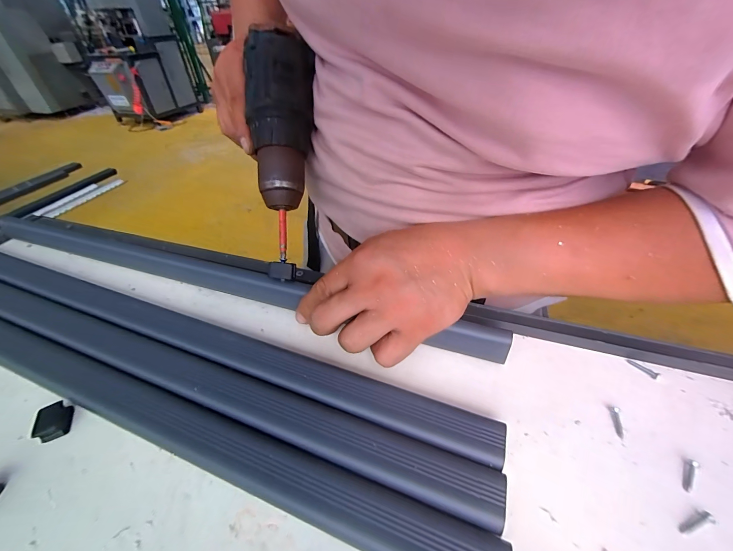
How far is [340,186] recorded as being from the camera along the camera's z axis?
0.28 meters

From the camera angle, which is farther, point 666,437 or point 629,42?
point 666,437

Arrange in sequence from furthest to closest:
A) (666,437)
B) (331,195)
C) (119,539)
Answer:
1. (331,195)
2. (666,437)
3. (119,539)

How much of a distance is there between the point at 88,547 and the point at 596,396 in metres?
0.32

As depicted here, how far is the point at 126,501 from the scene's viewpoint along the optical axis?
17.6 cm

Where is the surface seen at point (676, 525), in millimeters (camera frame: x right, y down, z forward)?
(163, 131, 163)

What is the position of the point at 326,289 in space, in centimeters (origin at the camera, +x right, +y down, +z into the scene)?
(-3.1, 1.1, 23.7)

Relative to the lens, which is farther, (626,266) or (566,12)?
(626,266)

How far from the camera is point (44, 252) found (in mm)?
368

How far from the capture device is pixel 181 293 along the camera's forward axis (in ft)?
1.01

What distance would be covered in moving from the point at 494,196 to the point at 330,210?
156 mm

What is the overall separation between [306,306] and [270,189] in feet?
0.33

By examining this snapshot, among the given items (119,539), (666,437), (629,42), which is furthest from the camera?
(666,437)

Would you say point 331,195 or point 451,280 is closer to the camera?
point 451,280

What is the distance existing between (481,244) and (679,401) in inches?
6.67

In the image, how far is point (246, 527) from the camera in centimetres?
16.6

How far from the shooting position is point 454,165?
0.22 meters

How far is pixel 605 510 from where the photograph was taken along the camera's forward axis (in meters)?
0.17

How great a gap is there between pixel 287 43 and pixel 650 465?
1.250ft

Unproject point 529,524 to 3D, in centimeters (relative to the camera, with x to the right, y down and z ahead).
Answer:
(8.7, 13.4, 16.7)

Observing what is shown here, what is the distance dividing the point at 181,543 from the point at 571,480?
217 mm

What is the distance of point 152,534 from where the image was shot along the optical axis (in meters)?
0.17

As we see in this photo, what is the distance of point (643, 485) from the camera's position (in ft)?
0.58
